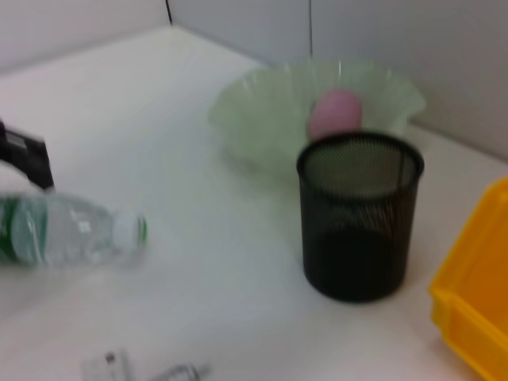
Would taping a card over the right half of the image leave the white cap at (129, 225) mostly uncovered?
Answer:
yes
If I push the bottle at (53, 229) from its right side, will it move away from the centre or toward the centre of the photo?
Answer:
away from the centre
